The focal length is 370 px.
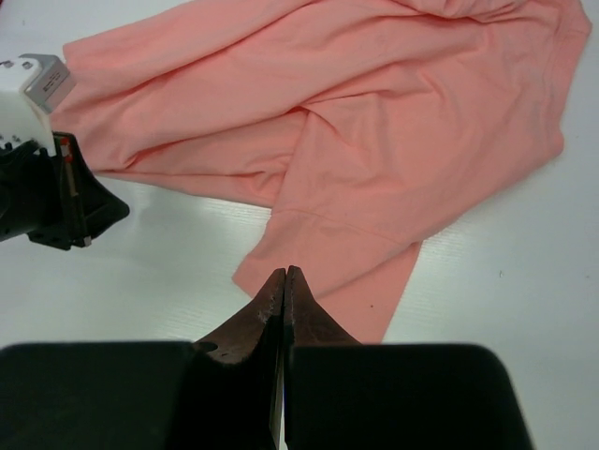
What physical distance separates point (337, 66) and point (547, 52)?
226 mm

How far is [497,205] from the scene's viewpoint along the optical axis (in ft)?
1.27

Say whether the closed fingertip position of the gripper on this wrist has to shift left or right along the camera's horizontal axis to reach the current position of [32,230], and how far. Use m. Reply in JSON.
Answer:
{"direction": "left", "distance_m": 0.212}

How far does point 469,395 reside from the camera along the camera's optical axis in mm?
31

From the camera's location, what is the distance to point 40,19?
1.544 ft

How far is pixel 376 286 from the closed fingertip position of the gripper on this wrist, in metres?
0.26

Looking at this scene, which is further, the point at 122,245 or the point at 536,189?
the point at 122,245

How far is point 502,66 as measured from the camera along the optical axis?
0.40m

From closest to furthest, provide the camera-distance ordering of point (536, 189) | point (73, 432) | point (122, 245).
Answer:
point (73, 432) → point (536, 189) → point (122, 245)

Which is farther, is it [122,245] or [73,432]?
[122,245]

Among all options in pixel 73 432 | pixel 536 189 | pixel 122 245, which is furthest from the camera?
pixel 122 245

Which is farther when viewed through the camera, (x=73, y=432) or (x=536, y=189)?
(x=536, y=189)

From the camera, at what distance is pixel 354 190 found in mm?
398

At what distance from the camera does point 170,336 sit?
41.4cm

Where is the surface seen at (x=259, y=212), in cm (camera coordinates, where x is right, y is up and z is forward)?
(-4.7, 1.7, 41.6)

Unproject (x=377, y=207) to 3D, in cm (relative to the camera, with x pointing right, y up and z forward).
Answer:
(8.1, 2.1, 39.3)

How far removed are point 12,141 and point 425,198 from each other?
37.4 centimetres

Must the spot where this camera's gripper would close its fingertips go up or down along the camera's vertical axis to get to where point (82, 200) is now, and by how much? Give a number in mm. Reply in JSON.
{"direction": "up", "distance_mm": 43}

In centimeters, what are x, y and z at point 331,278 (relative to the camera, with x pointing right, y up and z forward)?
(3.2, -5.4, 39.0)

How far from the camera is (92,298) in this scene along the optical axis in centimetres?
43.0

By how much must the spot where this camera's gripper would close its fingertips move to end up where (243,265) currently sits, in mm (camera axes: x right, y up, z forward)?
(-58, -23, 260)

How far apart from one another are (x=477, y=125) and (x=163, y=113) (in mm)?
350

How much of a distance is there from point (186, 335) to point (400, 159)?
0.997 feet

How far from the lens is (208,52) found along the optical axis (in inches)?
16.53

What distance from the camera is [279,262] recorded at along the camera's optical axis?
40.1 cm

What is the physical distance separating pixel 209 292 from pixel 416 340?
9.00 inches

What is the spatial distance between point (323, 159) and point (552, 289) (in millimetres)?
270
